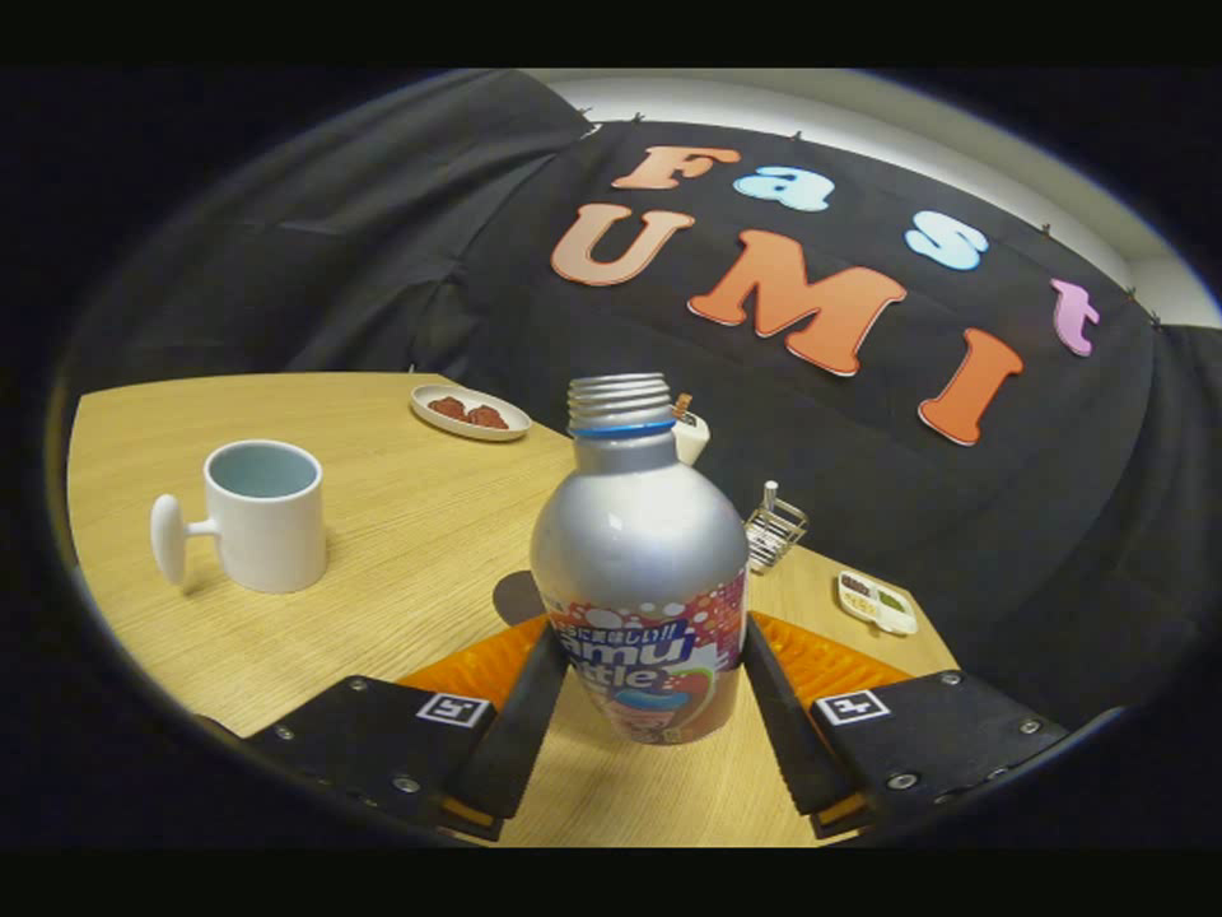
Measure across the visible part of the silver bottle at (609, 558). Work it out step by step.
Physical span ~ 6.2 cm
Edges: (531, 558), (746, 558)
Span in the image = 746 - 531 = 215 px
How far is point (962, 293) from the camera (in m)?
0.599
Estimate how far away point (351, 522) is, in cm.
27.4
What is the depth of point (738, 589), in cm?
11.7
